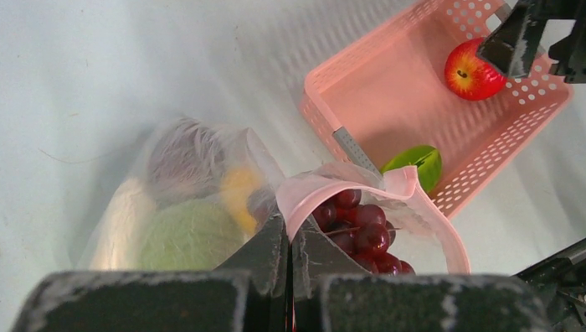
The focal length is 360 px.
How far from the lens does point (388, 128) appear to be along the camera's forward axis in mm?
467

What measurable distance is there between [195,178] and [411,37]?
1.161ft

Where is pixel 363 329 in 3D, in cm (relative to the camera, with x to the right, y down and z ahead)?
(0.6, 1.4, 3.1)

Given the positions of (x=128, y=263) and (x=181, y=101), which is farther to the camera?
(x=181, y=101)

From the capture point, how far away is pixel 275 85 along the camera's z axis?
1.480ft

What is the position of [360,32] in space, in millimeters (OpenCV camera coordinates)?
(93, -184, 493)

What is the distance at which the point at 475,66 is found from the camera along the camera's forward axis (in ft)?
1.449

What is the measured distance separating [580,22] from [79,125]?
481 millimetres

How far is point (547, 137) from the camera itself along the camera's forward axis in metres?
0.522

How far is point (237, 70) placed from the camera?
1.461 feet

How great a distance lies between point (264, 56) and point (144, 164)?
19.7 centimetres

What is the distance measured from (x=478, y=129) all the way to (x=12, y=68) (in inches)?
22.69

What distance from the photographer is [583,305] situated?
1.519ft

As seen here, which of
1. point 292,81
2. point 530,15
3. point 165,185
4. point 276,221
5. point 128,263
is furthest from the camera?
point 292,81

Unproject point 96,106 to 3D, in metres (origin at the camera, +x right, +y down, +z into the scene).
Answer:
(-0.219, -0.066, 0.402)

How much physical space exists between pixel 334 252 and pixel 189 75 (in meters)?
0.388

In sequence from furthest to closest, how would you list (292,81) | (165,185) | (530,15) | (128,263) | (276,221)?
(292,81)
(165,185)
(128,263)
(530,15)
(276,221)

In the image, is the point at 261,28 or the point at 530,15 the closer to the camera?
the point at 530,15

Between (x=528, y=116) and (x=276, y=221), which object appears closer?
(x=276, y=221)

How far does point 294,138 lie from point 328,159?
49mm

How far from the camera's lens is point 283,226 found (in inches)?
4.41

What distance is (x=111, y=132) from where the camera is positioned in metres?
0.399

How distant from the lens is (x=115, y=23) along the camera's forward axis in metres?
0.426
